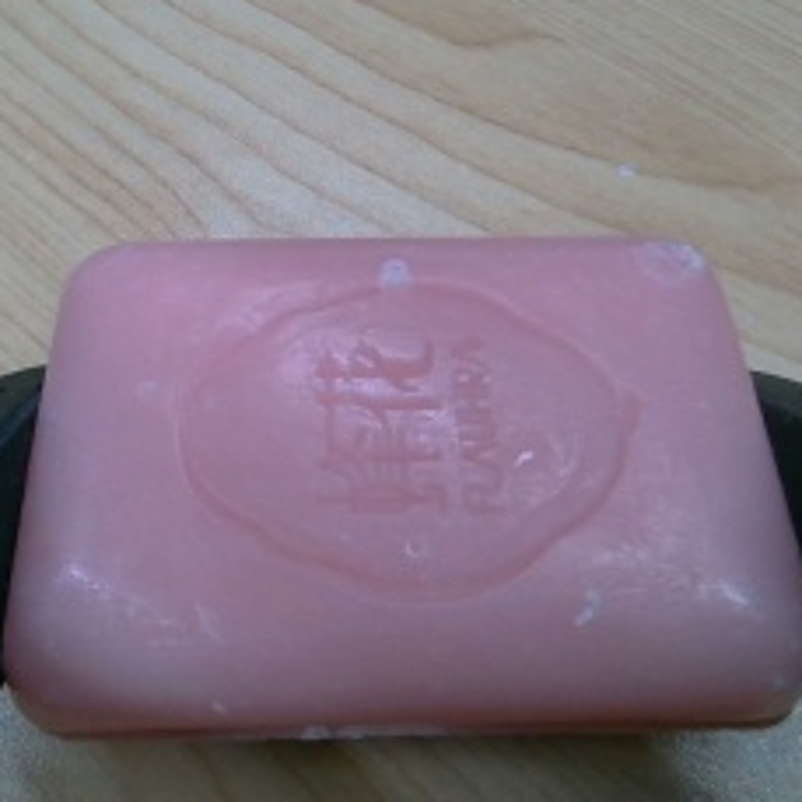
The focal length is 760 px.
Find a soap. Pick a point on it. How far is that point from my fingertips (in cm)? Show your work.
Where the fingertips would meet: at (384, 425), depth: about 11.2 cm
Soap: at (408, 488), depth: about 6.8 cm
Forward = object depth - fingertip depth = 6.8 - 11.2 = -4.4 cm
Right of the fingertips: about -0.1 cm
Down from the fingertips: about 0.3 cm
Distance = sqrt(forward^2 + right^2 + down^2) = sqrt((-4.4)^2 + (-0.1)^2 + 0.3^2) = 4.4 cm
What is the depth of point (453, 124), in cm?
13.0
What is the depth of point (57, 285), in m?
0.116
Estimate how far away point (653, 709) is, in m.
0.064
